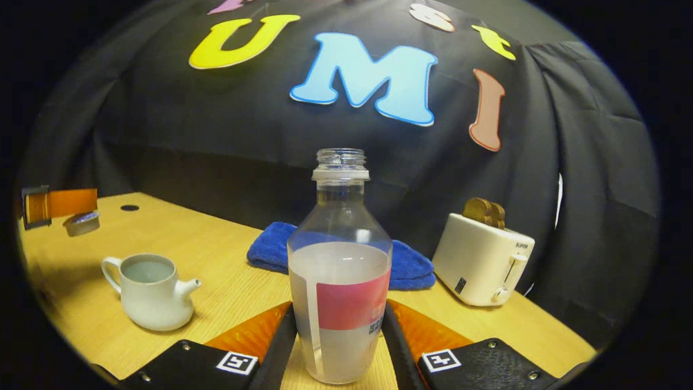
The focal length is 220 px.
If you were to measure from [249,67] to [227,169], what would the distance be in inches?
12.55

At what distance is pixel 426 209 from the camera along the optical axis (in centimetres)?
51.5

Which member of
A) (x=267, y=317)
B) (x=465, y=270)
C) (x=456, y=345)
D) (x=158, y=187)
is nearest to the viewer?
(x=456, y=345)

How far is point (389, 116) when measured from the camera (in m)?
0.481

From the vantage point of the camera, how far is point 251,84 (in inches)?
17.15

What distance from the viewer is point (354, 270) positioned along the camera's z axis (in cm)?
9.3

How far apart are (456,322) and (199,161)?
0.666 meters

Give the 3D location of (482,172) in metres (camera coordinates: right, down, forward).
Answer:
(0.392, -0.082, 0.526)

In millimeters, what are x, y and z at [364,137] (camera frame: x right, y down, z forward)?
(42, -152, 479)

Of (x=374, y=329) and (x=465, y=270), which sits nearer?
(x=374, y=329)

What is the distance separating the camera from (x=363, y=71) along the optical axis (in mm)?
463

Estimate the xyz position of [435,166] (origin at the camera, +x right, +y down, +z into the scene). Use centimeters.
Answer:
(22.6, -8.3, 50.6)

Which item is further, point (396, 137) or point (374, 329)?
point (396, 137)

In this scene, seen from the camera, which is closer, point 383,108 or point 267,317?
point 267,317

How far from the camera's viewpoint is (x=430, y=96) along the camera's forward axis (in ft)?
1.602

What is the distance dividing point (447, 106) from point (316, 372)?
2.135 feet

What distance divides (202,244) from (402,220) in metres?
0.452

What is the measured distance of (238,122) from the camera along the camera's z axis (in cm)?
44.5

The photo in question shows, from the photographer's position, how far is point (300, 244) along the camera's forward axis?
10.1cm

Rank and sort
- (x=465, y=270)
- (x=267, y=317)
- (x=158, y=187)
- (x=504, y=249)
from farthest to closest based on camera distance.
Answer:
(x=158, y=187) > (x=465, y=270) > (x=504, y=249) > (x=267, y=317)

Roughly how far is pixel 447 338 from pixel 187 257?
1.214 ft

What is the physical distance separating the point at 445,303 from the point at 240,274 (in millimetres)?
349

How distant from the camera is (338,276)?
9.1 cm
